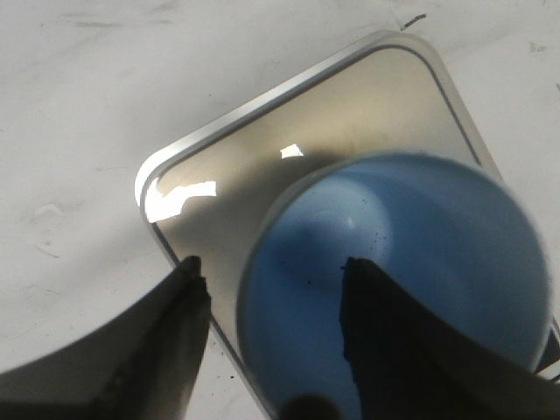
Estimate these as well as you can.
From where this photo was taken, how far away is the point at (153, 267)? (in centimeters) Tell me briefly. Measured from the camera, the point at (153, 267) is 21.3cm away.
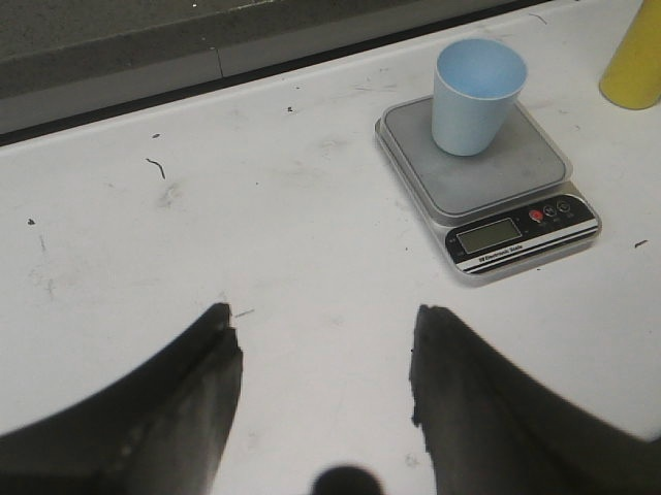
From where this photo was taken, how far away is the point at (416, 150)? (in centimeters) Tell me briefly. Measured from the camera, the point at (416, 150) is 48.2cm away.
